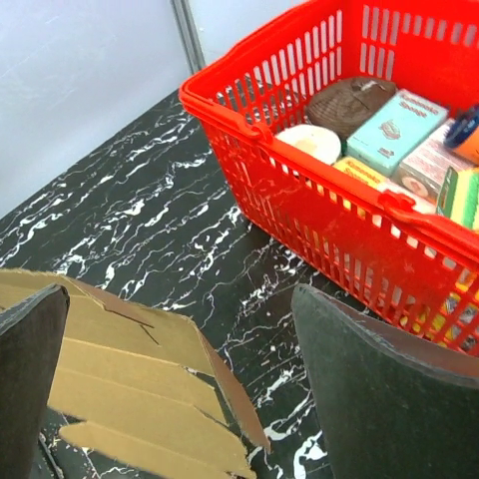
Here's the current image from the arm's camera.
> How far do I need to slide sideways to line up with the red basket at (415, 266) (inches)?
7.9 right
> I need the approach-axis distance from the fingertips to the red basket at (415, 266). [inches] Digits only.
4.7
